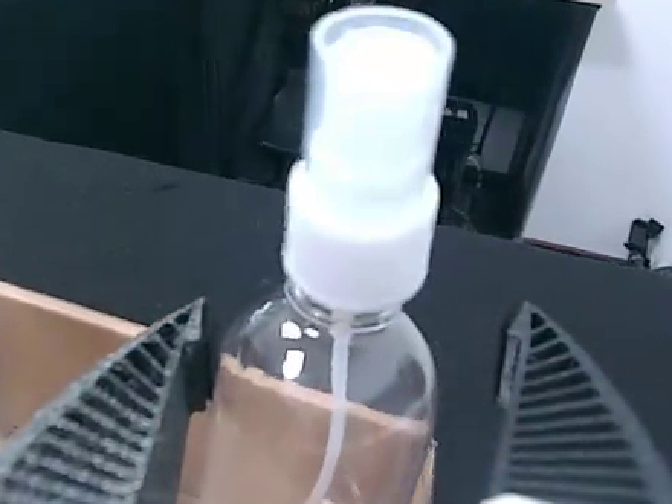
<question>What is the depth value of the spot at pixel (539, 77)? A rough figure will do.</question>
<answer>The spot at pixel (539, 77) is at a depth of 59 in.</answer>
<question>What's the z-distance of the spot at pixel (196, 277) from the camera? A rough figure will do.</question>
<answer>The distance between the camera and the spot at pixel (196, 277) comes out to 11 in.</answer>
<question>Work out whether the spot at pixel (449, 439) or the spot at pixel (611, 327) is the more distant one.</question>
<answer>In this photo, of the spot at pixel (449, 439) and the spot at pixel (611, 327), the more distant one is the spot at pixel (611, 327).</answer>
<question>Estimate depth: the spot at pixel (604, 205). A rough figure will do.</question>
<answer>The distance between the lens and the spot at pixel (604, 205) is 60 in.</answer>
